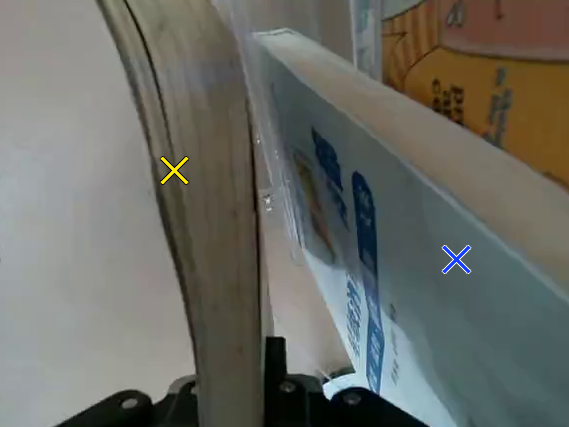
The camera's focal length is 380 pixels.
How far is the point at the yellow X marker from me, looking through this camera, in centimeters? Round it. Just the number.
8
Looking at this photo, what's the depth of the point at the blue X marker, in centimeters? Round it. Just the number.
9
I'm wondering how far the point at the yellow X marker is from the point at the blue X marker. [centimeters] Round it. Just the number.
7
